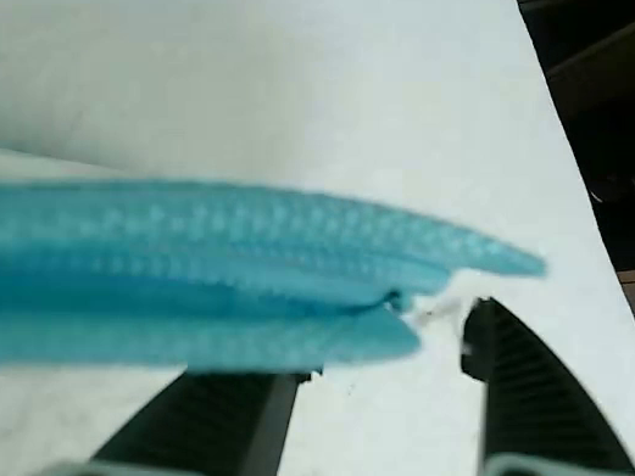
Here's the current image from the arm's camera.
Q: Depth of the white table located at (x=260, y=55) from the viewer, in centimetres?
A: 30.0 cm
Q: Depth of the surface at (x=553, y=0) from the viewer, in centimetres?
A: 162.2 cm
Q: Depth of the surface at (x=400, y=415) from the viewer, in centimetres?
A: 29.6 cm
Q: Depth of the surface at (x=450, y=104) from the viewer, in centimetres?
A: 34.4 cm
